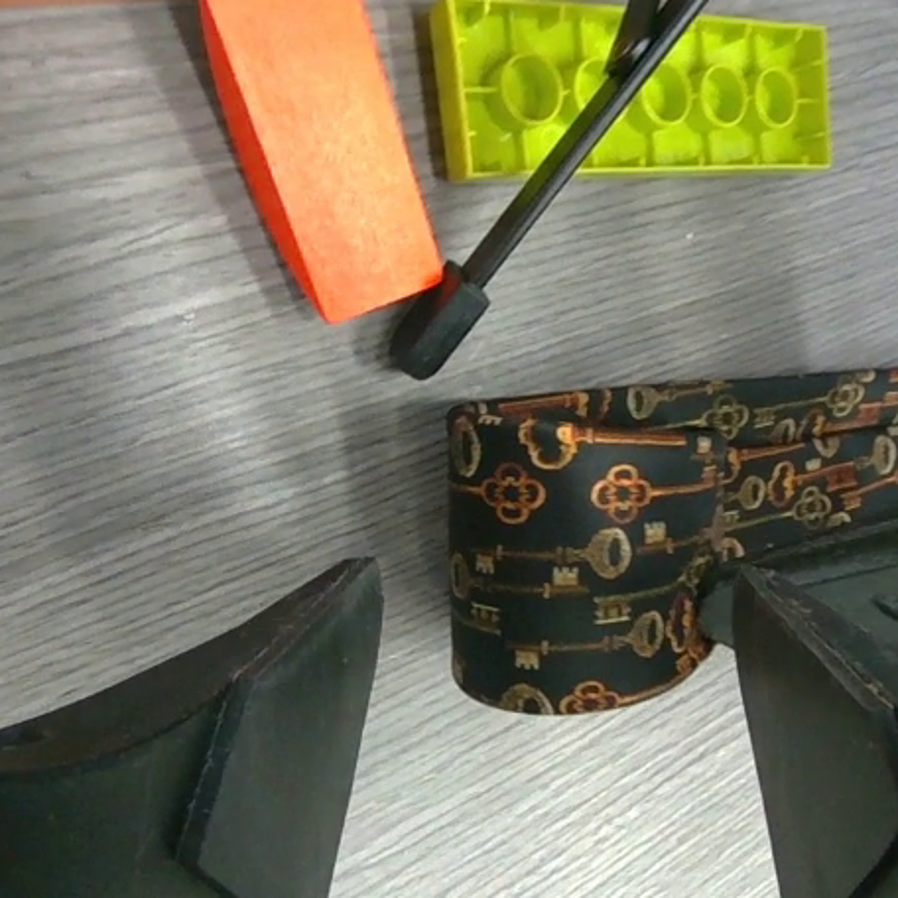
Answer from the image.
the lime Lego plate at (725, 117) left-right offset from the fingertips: right 39mm
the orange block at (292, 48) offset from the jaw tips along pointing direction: 54mm
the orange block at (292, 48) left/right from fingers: left 40mm
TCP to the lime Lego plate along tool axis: 101mm
